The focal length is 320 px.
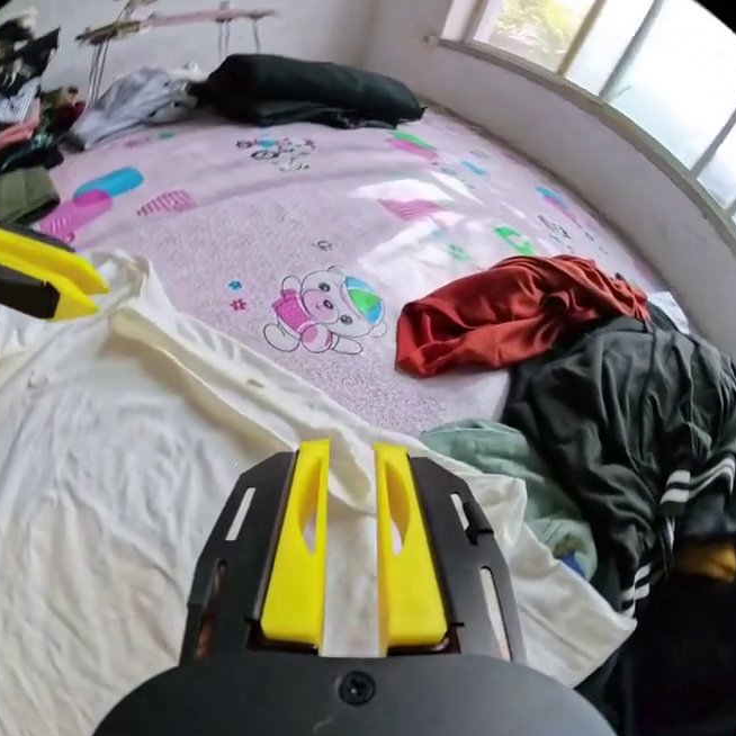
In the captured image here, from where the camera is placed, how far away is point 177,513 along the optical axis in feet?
0.610

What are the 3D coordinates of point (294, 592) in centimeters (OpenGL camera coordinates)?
(-1.6, -4.8, -5.5)

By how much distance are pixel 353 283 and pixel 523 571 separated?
13.50 inches

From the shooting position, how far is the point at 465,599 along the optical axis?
55 mm

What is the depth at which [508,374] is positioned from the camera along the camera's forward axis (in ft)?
1.211

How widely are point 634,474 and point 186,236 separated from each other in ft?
1.830

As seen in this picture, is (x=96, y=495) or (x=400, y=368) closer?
(x=96, y=495)

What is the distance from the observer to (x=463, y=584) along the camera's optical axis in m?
0.059

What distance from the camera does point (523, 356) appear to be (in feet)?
1.218

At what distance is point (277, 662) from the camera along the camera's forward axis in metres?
0.036

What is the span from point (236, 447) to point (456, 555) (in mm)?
203

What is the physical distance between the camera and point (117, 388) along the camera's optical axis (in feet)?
0.732

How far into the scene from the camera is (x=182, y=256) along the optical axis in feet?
1.089

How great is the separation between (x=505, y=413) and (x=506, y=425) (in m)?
0.013

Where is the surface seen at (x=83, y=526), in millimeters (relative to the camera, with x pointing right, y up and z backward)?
(-216, -105, -156)

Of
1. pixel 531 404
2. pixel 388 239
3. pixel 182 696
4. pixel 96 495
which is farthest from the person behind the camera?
pixel 388 239

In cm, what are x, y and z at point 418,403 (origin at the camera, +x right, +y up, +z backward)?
(4.9, -3.3, -30.4)

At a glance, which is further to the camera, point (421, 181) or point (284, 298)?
point (421, 181)

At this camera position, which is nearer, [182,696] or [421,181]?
[182,696]

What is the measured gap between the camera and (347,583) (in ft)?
0.606

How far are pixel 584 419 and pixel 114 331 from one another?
0.467 meters

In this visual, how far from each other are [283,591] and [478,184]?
3.117ft

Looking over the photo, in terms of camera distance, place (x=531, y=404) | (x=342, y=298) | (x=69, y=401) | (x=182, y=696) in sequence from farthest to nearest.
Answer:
(x=342, y=298)
(x=531, y=404)
(x=69, y=401)
(x=182, y=696)
